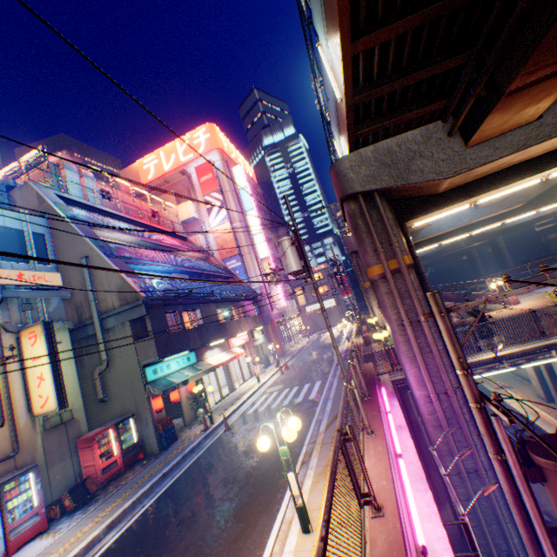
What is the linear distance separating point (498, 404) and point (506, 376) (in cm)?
2651

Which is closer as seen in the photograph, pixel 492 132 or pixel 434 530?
pixel 434 530

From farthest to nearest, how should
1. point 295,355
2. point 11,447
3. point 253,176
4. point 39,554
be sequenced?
point 253,176
point 295,355
point 11,447
point 39,554

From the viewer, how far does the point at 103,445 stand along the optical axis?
39.8ft

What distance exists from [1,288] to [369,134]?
14.6 m

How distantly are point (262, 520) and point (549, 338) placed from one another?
44.3 feet

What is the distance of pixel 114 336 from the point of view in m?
14.5

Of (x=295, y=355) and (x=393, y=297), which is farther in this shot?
(x=295, y=355)

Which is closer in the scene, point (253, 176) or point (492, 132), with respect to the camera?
point (492, 132)

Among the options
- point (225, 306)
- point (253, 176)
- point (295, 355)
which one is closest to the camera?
point (225, 306)

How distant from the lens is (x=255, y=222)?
3762 centimetres

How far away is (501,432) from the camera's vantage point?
4336 mm

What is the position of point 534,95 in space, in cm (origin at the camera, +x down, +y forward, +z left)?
(-483, 734, -675)

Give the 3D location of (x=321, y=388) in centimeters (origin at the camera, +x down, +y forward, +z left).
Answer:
(637, 1611, -249)

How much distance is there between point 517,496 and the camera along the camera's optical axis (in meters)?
4.33

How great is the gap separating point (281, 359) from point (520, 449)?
28.2 meters

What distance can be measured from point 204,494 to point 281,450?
4871mm

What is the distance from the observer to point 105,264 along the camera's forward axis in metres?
14.9

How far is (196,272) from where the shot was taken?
946 inches

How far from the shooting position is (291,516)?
21.5 ft

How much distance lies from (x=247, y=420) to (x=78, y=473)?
7.31 meters

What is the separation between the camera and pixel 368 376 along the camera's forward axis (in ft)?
37.1

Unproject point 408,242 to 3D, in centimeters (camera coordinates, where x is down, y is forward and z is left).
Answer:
(-140, 1083, -506)
